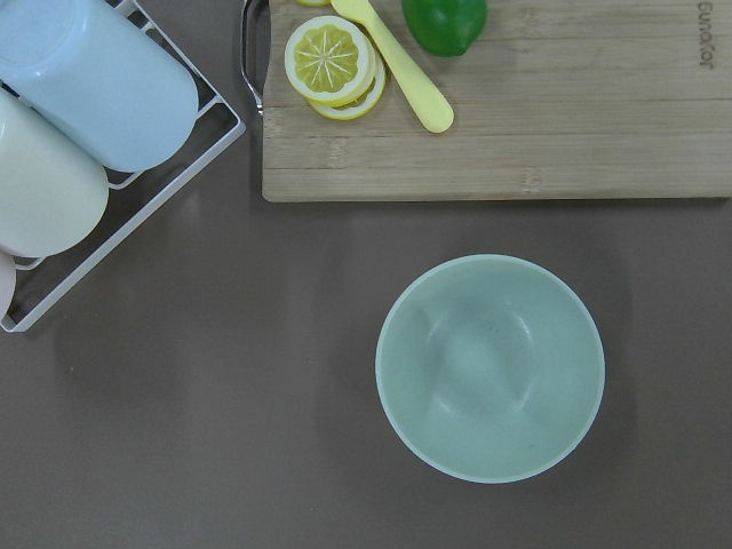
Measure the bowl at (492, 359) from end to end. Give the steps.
Actual span ≈ 13.7 cm
Edges: (490, 255), (490, 483)
Span in the image = 483 − 255 = 228 px
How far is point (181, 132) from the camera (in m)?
0.305
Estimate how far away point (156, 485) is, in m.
0.384
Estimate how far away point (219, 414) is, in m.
0.384
